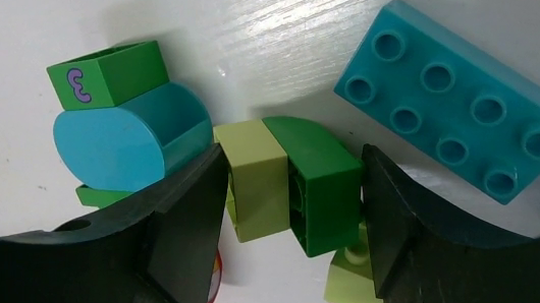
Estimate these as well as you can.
Q: To stack the teal eight-stud brick @ (456, 112) on top of the lime brick @ (256, 179), which way across the picture must the teal eight-stud brick @ (456, 112) be moved, left or right?
A: Left.
Q: Which side of the lime brick @ (256, 179), left or right in the camera view, faces away from the teal eight-stud brick @ (456, 112)?
A: Left.
